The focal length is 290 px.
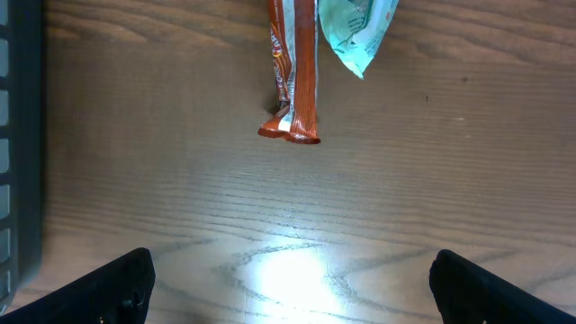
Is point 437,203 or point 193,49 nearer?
point 193,49

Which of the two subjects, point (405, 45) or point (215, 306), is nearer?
point (405, 45)

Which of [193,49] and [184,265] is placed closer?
[193,49]

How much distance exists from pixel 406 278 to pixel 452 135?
0.484 ft

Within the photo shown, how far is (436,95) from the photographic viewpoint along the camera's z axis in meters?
0.27

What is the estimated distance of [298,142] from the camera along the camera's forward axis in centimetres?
24.2

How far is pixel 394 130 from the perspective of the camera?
27.2cm

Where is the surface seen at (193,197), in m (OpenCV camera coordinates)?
(-0.093, 0.033, 0.278)

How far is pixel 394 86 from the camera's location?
266 mm

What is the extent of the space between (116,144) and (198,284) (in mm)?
157

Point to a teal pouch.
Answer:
(357, 32)

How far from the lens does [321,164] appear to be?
10.85 inches

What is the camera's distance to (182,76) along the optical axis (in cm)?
26.3

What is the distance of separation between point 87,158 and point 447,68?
34.4 cm

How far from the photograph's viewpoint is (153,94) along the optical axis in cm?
26.5

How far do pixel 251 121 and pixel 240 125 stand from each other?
1.1cm

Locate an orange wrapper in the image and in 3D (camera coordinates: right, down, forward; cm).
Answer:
[292, 73], at (0.2, -6.9, 22.6)

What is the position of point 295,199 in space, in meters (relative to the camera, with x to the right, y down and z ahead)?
(0.005, 0.035, 0.280)

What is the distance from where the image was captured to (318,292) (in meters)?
0.29
